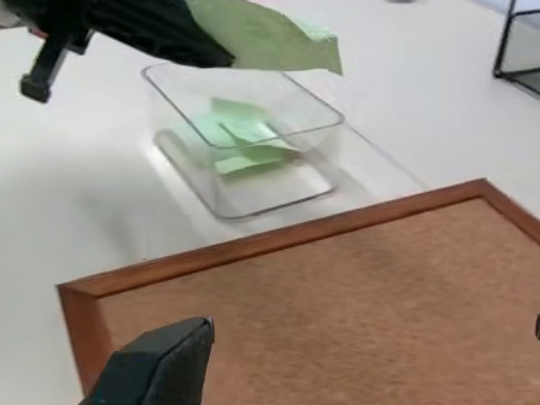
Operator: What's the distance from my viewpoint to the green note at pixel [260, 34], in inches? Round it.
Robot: Estimated at 11 in.
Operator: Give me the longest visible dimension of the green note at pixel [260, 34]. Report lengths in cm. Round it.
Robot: Roughly 8 cm.
